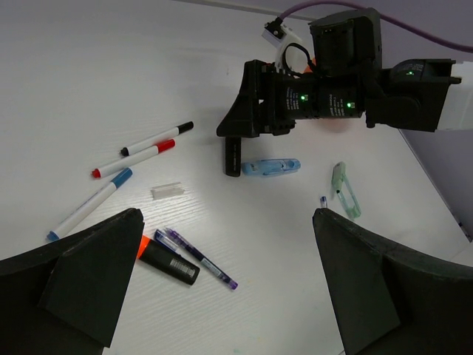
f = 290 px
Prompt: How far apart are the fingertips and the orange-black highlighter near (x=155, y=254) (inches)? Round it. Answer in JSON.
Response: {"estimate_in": 9}

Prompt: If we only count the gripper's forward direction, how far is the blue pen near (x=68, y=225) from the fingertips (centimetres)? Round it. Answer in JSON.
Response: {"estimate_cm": 8}

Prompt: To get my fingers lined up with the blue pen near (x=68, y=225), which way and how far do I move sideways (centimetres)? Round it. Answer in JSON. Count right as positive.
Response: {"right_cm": -18}

